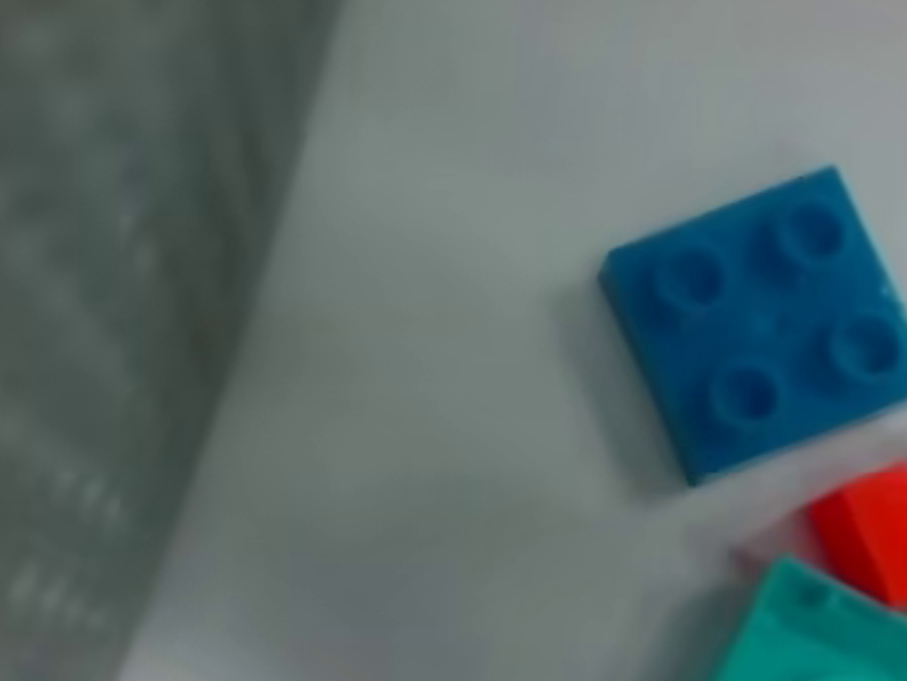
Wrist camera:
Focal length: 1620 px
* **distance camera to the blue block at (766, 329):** 0.20 m
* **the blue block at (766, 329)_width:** 0.03 m
